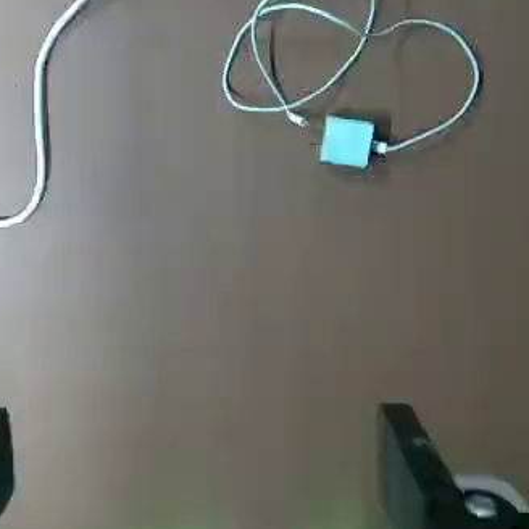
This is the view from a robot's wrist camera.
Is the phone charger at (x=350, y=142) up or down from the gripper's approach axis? Up.
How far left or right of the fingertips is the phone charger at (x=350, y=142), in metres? 0.113 metres to the right.
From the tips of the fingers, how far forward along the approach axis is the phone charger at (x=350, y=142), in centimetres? Approx. 42.5 centimetres.
